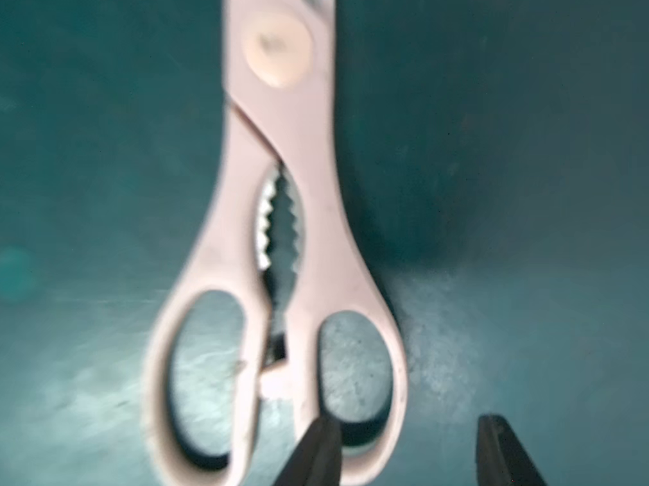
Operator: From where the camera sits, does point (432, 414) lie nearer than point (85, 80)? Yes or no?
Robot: No
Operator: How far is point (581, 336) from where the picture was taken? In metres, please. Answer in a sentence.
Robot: It's about 0.137 metres away.
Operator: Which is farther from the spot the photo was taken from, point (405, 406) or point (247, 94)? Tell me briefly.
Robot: Probably point (405, 406).
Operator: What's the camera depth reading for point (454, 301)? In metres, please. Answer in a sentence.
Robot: Its depth is about 0.135 metres.
